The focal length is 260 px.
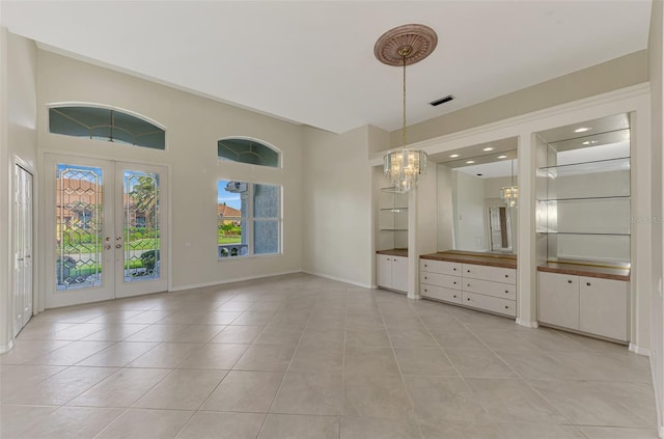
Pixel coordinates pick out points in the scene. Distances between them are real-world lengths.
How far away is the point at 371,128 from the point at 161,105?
4.45 metres

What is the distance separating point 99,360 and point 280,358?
74.4 inches

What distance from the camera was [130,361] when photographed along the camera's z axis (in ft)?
9.01

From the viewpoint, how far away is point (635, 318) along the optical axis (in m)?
2.91

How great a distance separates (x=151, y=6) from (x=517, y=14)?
3.57 meters

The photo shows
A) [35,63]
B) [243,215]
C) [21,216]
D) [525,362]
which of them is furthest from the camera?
[243,215]

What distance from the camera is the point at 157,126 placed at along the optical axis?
553 centimetres

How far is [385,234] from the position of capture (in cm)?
611

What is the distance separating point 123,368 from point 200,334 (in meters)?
0.88

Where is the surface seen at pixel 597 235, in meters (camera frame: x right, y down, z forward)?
(3.73, 0.22, 3.73)

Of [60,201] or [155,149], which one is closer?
[60,201]

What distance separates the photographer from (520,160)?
3.81 m

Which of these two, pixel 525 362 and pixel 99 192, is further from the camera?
pixel 99 192

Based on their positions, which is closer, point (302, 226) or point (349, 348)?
point (349, 348)

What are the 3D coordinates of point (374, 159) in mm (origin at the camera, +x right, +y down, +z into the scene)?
(901, -1290, 5676)

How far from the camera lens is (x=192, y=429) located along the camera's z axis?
1843 mm

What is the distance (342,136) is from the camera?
254 inches

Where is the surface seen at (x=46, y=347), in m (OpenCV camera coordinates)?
(-3.28, 1.46, 3.04)

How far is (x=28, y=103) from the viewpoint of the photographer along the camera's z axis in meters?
3.82

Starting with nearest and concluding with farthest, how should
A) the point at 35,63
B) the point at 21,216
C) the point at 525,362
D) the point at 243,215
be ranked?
1. the point at 525,362
2. the point at 21,216
3. the point at 35,63
4. the point at 243,215

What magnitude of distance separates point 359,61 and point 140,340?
14.5ft

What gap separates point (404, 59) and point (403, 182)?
1518 millimetres

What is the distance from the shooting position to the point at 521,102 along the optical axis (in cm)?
409
